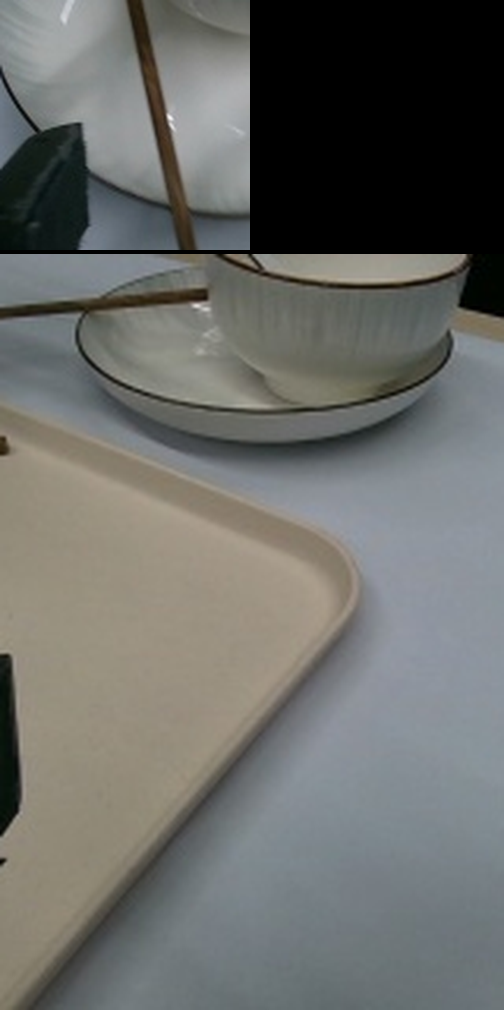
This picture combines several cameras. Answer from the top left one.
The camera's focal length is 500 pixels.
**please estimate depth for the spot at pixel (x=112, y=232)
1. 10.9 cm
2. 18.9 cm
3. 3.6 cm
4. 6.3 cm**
2

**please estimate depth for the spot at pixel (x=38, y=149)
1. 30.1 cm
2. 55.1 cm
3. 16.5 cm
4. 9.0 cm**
4

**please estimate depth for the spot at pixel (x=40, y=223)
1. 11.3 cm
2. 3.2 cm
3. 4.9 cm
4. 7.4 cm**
4

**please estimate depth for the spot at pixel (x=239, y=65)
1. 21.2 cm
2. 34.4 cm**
1

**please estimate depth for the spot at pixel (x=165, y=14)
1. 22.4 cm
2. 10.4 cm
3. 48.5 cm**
1

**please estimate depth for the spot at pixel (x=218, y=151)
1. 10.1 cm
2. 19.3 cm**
2

